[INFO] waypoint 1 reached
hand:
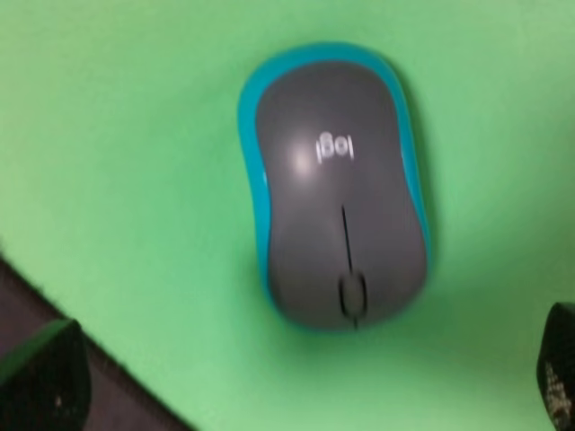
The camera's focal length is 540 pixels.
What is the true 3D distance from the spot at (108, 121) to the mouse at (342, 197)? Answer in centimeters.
~8.7 centimetres.
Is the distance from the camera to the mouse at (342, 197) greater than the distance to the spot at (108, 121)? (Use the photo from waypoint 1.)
Nope.
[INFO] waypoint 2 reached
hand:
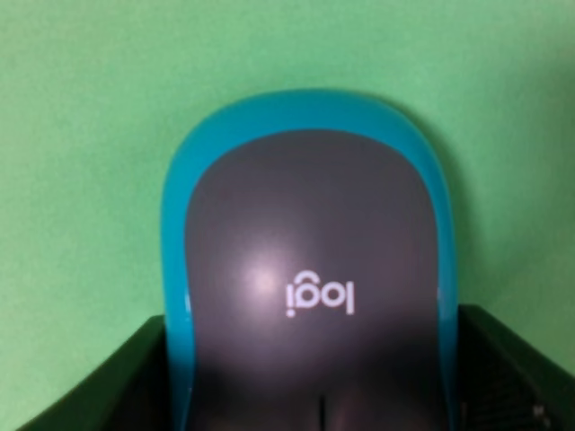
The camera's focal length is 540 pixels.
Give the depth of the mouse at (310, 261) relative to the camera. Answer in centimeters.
~9.4 centimetres.
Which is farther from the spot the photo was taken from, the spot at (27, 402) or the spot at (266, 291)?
The spot at (27, 402).
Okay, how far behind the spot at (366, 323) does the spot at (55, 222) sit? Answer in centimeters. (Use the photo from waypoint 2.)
~2.2 centimetres.
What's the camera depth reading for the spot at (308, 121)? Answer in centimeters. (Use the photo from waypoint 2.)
~9.8 centimetres.
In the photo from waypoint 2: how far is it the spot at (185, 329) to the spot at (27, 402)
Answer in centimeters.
~5.3 centimetres.
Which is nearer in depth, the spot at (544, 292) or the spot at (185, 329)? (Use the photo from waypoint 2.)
The spot at (185, 329).
